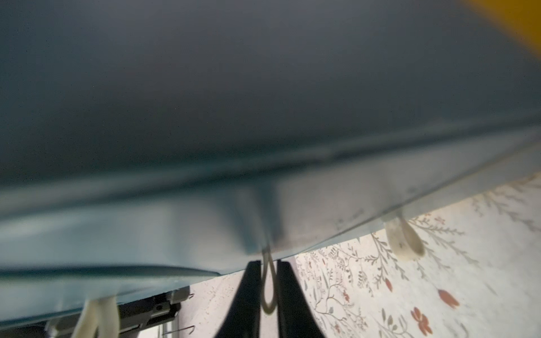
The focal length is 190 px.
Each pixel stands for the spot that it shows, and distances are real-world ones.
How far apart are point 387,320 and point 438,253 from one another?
0.353 feet

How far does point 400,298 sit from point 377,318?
0.191ft

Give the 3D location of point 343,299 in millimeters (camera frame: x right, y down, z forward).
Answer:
(109, 182, 274)

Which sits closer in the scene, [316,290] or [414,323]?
[414,323]

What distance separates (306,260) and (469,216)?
0.360 m

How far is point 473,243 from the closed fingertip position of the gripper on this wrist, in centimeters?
11.6

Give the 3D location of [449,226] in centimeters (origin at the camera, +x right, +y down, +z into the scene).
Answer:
(11.3, 3.6, 11.8)

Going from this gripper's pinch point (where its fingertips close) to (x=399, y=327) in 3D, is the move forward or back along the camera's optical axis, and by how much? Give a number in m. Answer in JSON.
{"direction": "forward", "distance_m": 0.078}

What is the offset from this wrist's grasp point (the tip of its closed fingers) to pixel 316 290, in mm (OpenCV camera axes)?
(98, 186, 288)

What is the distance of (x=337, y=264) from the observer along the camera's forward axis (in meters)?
0.277

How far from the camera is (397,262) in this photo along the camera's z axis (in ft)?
0.535

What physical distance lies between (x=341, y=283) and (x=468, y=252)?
197 millimetres

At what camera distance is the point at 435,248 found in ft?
0.421

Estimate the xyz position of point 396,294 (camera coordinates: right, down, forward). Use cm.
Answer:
(11.6, 10.8, 17.0)

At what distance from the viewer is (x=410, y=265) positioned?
5.92 inches

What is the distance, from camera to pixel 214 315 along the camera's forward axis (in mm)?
539

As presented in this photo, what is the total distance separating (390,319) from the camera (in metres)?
0.183

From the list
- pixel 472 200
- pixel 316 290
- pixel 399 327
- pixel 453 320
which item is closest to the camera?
pixel 472 200

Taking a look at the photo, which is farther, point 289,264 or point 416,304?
point 416,304

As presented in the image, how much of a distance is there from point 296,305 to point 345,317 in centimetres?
28.4

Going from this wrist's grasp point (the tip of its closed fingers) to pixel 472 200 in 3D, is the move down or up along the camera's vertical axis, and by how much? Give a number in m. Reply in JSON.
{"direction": "up", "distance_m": 0.033}

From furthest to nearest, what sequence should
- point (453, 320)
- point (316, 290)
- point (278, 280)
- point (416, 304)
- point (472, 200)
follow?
point (316, 290)
point (416, 304)
point (453, 320)
point (472, 200)
point (278, 280)

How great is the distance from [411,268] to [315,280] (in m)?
0.268

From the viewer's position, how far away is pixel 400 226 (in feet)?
0.335

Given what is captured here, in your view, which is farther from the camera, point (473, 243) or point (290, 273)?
point (473, 243)

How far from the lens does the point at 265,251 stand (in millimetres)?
98

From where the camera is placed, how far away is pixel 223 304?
552mm
